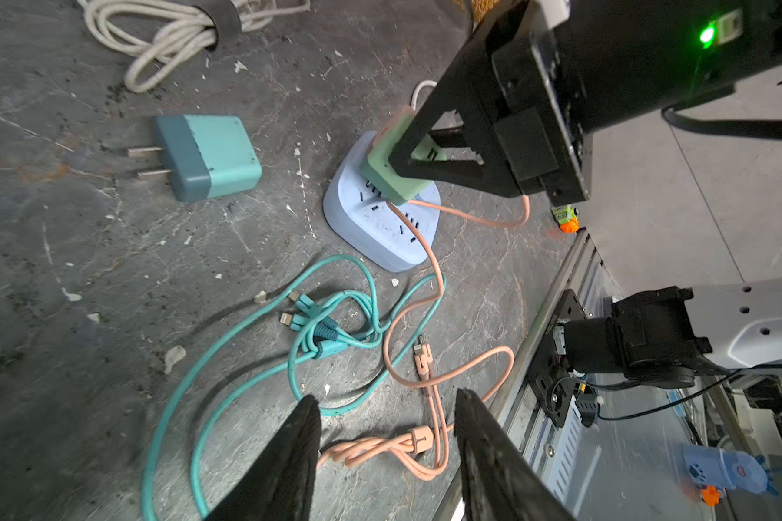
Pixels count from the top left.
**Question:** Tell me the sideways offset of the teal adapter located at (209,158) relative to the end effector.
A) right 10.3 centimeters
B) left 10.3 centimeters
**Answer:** B

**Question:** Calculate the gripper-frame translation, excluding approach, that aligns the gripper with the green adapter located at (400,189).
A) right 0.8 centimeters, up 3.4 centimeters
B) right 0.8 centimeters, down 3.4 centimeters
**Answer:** A

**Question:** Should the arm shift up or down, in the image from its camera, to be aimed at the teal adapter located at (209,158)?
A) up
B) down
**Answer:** A

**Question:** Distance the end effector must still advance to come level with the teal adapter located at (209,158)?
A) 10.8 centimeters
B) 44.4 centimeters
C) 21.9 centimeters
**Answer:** A

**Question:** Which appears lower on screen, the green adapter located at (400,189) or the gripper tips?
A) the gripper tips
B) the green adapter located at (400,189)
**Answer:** A

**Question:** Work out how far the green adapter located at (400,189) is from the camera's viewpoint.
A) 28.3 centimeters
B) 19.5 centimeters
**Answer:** B

